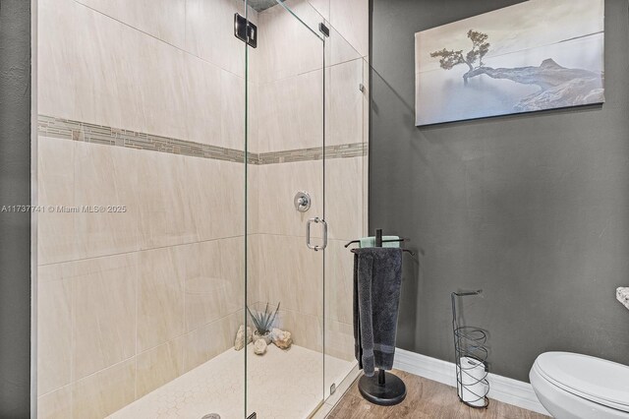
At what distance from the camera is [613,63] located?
1.50 metres

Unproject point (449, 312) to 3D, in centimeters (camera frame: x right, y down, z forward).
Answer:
(85, 65, 191)

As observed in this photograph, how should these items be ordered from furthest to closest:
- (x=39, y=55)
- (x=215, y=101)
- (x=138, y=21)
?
(x=215, y=101) → (x=138, y=21) → (x=39, y=55)

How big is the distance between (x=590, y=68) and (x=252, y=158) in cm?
174

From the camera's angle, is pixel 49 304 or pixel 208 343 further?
pixel 208 343

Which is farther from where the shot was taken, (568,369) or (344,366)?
(344,366)

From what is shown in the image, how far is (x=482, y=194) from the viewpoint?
1.82 meters

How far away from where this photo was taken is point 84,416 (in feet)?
4.54

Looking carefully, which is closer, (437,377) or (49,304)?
(49,304)

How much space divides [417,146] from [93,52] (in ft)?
5.97

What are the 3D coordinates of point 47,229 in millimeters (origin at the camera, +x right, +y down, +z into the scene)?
(-1057, 80, 1204)

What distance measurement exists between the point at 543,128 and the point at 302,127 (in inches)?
51.8

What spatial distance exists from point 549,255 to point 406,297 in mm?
846

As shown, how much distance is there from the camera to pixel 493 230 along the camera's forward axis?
1794 mm

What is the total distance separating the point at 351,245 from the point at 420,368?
0.92 metres

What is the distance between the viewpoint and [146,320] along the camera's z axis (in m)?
1.64

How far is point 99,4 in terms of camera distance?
1.40 meters

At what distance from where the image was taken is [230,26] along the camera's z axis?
164 cm

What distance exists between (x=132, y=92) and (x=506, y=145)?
2.05m

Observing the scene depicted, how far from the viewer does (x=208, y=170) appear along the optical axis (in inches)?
73.4

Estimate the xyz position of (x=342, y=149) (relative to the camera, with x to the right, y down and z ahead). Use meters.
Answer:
(0.18, -0.38, 1.93)

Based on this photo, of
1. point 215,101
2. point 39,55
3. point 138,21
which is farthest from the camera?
point 215,101

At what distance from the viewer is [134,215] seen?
1.57 m
